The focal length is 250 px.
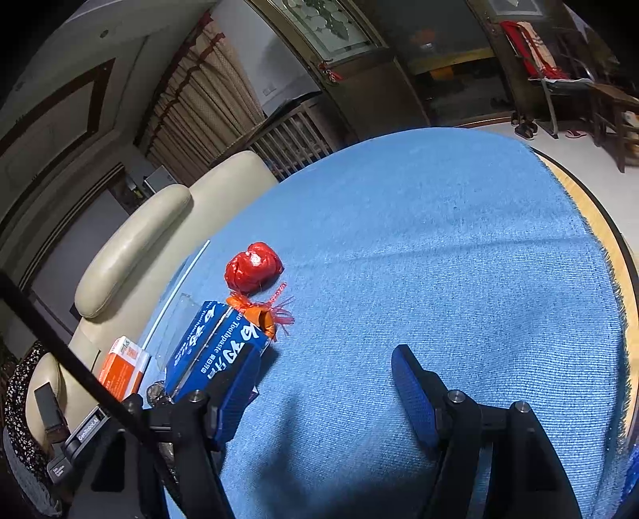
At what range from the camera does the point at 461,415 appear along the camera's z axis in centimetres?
6.3

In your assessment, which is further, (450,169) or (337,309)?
(450,169)

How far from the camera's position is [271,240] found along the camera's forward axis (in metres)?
0.383

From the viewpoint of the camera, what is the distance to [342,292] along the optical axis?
0.205 metres

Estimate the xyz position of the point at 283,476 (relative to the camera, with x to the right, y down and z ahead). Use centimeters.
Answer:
(-2.4, 12.1, 11.5)

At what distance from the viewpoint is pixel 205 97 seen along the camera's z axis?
223.4 centimetres

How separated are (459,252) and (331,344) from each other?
4.57 inches

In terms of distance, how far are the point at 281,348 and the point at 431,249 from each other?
14.6 centimetres

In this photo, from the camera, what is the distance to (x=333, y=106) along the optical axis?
141.2 centimetres

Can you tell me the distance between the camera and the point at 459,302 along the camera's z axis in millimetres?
136

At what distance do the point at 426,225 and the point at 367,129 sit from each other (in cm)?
176.2

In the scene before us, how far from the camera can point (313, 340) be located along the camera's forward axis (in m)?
0.186

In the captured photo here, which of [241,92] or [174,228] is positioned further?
[241,92]

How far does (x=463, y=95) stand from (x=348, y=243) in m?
2.632

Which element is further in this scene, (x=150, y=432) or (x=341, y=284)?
(x=341, y=284)

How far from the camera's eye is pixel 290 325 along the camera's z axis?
212mm

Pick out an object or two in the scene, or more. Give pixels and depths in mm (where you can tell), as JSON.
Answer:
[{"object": "crumpled red plastic wad", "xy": [253, 266], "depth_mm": 263}, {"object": "orange net scrap", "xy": [264, 313]}, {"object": "blue toothpaste box", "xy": [216, 343], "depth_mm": 159}]

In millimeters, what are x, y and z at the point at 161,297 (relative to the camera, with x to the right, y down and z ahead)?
(-475, 46, 610)
